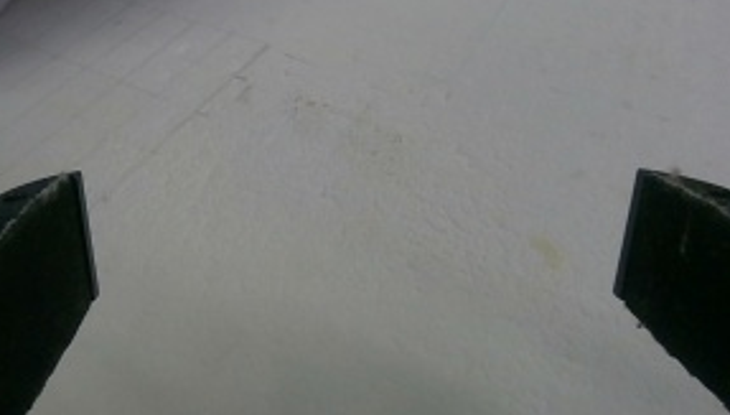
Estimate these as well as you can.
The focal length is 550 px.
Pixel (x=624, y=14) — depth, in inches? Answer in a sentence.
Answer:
From where the picture was taken, pixel (x=624, y=14) is about 9 inches away.
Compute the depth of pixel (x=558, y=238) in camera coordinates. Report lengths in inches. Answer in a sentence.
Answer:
The estimated depth of pixel (x=558, y=238) from the camera is 6 inches.
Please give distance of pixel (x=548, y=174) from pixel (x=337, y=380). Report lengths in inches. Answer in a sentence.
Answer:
The distance from pixel (x=548, y=174) to pixel (x=337, y=380) is 4 inches.
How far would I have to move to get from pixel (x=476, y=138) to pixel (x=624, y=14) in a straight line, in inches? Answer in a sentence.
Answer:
Pixel (x=624, y=14) lies at a distance from pixel (x=476, y=138) of about 4 inches.
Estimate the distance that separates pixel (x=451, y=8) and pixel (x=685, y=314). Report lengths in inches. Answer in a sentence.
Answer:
The distance separating pixel (x=451, y=8) and pixel (x=685, y=314) is roughly 7 inches.
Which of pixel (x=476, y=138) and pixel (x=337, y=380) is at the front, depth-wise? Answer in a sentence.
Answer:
The nearer to the camera, of pixel (x=476, y=138) and pixel (x=337, y=380), is pixel (x=337, y=380).
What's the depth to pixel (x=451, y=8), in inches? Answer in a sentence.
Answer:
The range from the camera to pixel (x=451, y=8) is 10 inches.
